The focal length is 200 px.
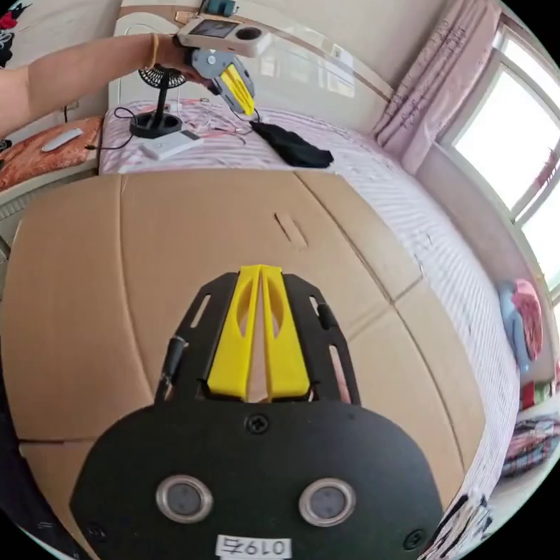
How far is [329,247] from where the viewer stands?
0.44 meters

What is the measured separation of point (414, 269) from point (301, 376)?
65.9cm

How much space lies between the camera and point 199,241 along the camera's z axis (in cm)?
32.6

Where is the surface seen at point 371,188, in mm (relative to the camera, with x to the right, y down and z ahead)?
(437, -418, 832)

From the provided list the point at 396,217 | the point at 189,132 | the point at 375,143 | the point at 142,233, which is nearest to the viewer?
the point at 142,233

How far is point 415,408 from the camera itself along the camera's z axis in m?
0.31

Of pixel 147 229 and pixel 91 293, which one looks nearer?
pixel 91 293

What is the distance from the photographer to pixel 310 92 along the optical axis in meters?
0.90

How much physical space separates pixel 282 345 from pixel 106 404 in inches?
9.91

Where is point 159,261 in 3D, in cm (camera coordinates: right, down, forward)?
(-18.7, -2.8, 27.7)

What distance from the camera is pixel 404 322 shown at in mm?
419

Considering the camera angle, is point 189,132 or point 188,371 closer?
point 188,371

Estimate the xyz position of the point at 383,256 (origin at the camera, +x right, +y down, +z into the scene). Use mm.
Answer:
(290, -62, 519)

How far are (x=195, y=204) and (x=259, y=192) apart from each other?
167 millimetres

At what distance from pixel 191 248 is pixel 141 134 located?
1.498ft

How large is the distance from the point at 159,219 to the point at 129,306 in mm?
172

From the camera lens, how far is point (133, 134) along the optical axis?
0.40 meters

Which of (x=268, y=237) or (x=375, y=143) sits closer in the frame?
(x=268, y=237)

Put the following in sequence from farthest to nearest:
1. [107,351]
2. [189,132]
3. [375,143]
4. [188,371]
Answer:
1. [375,143]
2. [189,132]
3. [107,351]
4. [188,371]

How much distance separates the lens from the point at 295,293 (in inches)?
3.86

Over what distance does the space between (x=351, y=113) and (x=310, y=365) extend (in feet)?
5.96

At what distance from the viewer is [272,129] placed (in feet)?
2.27

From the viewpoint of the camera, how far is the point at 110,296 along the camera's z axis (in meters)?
0.22
